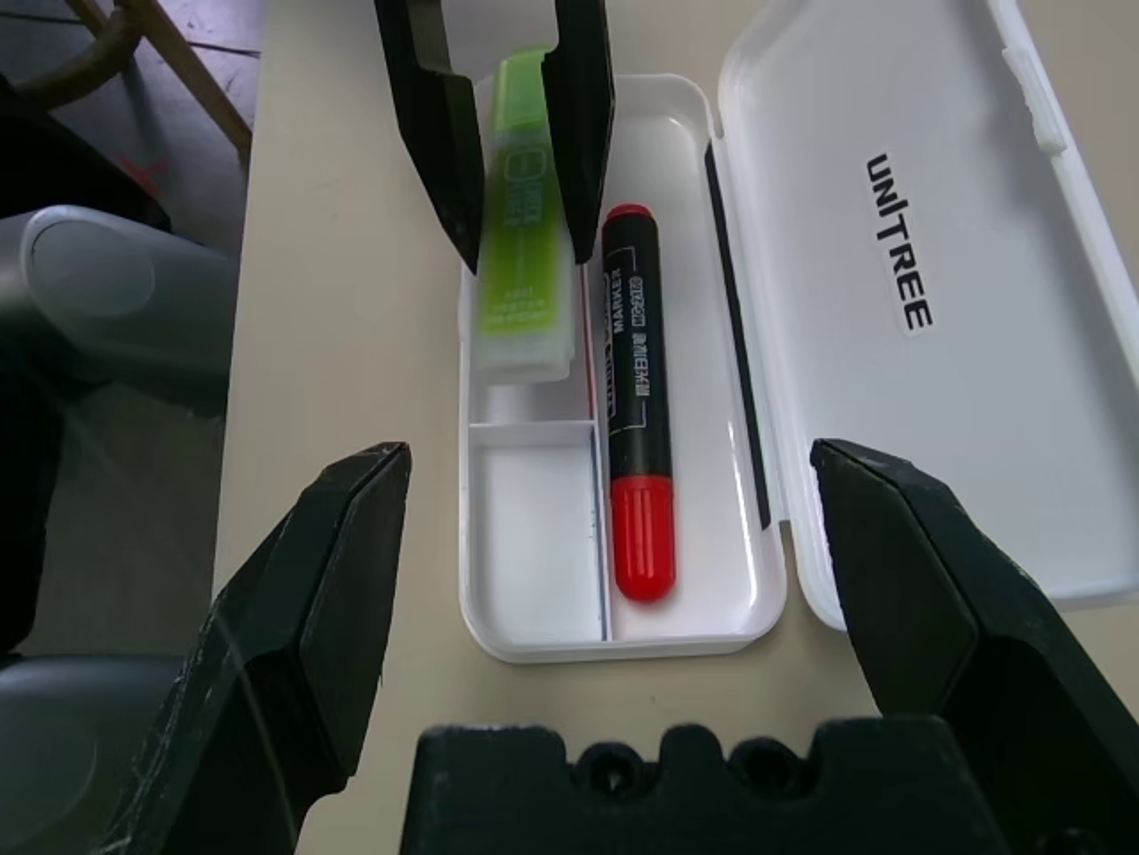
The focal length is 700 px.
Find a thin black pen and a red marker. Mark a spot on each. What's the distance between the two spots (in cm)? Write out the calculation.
Thin black pen: at (744, 378), depth ≈ 21.1 cm
Red marker: at (636, 446), depth ≈ 19.5 cm
Difference in the image plane ≈ 4.0 cm
Depth difference = 21.1 - 19.5 = 1.6 cm
Distance = sqrt(difference in the image plane^2 + depth difference^2) = sqrt(4.0^2 + 1.6^2) = 4.3 cm
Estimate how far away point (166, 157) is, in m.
1.124
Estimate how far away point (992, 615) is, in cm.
7.7
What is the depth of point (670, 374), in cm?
21.2
